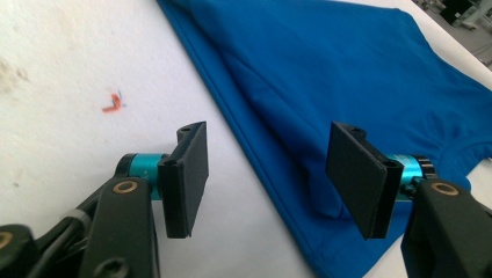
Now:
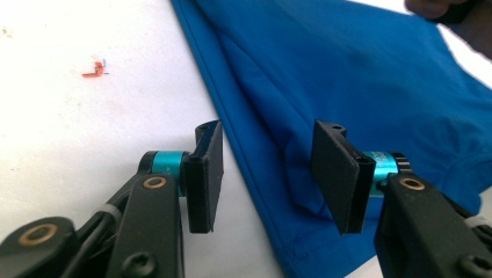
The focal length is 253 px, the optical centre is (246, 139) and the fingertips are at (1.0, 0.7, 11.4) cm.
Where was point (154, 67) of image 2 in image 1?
[167, 92]
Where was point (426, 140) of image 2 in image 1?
[414, 134]
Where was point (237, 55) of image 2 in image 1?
[242, 72]
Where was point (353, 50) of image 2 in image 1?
[343, 50]
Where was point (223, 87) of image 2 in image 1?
[233, 104]
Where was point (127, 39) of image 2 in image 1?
[136, 67]
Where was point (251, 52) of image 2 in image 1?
[254, 67]
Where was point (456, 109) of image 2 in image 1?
[439, 99]
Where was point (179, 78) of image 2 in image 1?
[191, 100]
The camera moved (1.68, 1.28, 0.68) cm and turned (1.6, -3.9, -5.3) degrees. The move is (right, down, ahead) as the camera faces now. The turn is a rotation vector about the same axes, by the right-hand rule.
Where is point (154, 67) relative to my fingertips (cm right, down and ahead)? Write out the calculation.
Match in image 1: (167, 92)
Lens distortion: small
Corrected for the turn = (167, 92) rotated by (-1.6, 3.9, 5.3) degrees = (190, 94)
Disparity in x = 190 - 154 = 36 px
Pixels from centre = 190 - 246 = -56 px
Depth = (focal length × move right - pixels from centre × move ahead) / disparity = (253 × 1.68 - (-56) × 0.68) / 36 = (425.04 - (-38.08)) / 36 = 463.12 / 36 = 12.9 cm
Right of the camera = (x - centre x) × depth / focal length = (154 - 246) × 12.9 / 253 = -4.7 cm
Down from the camera = (y - centre y) × depth / focal length = (67 - 139) × 12.9 / 253 = -3.7 cm
Offset = (right, down, depth) - fingertips = (-4.7, -3.7, 12.9) - (1.0, 0.7, 11.4) = (-5.7, -4.4, 1.5) cm
Between the fingers? no
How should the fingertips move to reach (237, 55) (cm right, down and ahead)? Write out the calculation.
Match in image 1: (242, 72)
Lens distortion: small
Corrected for the turn = (242, 72) rotated by (-1.6, 3.9, 5.3) degrees = (265, 80)
Disparity in x = 265 - 237 = 28 px
Pixels from centre = 265 - 246 = 19 px
Depth = (focal length × move right - pixels from centre × move ahead) / disparity = (253 × 1.68 - 19 × 0.68) / 28 = (425.04 - 12.92) / 28 = 412.12 / 28 = 14.7 cm
Right of the camera = (x - centre x) × depth / focal length = (237 - 246) × 14.7 / 253 = -0.5 cm
Down from the camera = (y - centre y) × depth / focal length = (55 - 139) × 14.7 / 253 = -4.9 cm
Offset = (right, down, depth) - fingertips = (-0.5, -4.9, 14.7) - (1.0, 0.7, 11.4) = (-1.5, -5.6, 3.3) cm
Between the fingers? no
